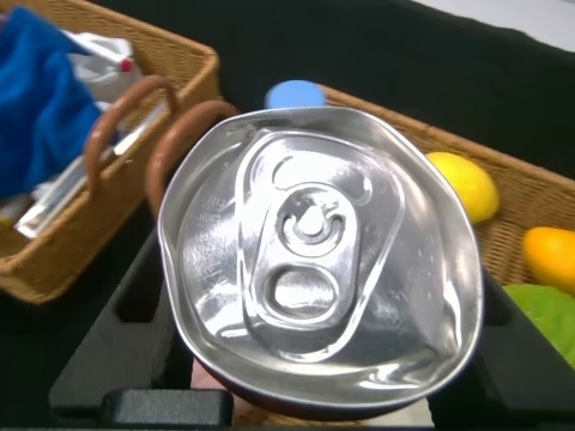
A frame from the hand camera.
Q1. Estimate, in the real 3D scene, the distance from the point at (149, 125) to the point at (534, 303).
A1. Around 34.2cm.

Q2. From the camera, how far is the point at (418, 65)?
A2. Around 51.9cm.

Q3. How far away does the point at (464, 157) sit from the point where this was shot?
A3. Around 35.8cm.

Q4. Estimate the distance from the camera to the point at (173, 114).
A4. Around 35.7cm.

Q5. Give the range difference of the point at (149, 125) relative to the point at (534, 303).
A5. Around 6.0cm.

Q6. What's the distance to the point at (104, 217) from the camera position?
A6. Around 34.0cm.

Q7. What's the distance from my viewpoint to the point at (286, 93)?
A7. Around 21.5cm.

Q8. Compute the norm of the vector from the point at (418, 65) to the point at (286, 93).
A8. Around 37.3cm.

